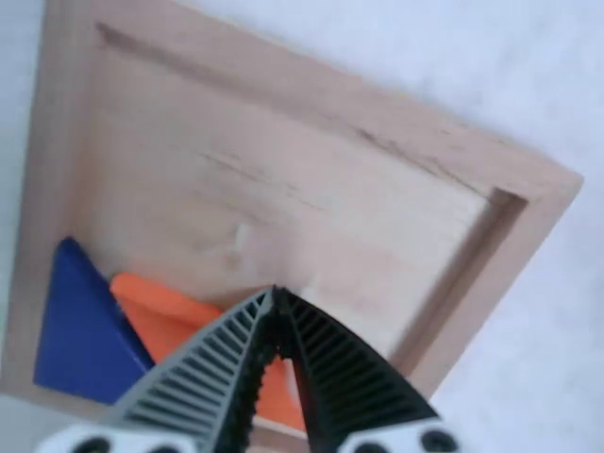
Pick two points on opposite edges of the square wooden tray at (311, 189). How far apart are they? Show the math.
Physical size ≈ 13.2 cm
Edges: (25, 188), (538, 246)
Size in the image = √((538 - 25)² + (246 - 188)²) = 516 px
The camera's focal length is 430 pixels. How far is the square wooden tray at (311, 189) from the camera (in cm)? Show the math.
Distance from the camera = focal length × physical size / size in the image = 430 × 13.2 / 516 = 11.0 cm
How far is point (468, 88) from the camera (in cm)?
9.6
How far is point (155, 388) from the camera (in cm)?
8.7
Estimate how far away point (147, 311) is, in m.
0.118
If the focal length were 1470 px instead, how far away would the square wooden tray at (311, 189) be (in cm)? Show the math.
Distance from the camera = focal length × physical size / size in the image = 1470 × 13.2 / 516 = 37.6 cm
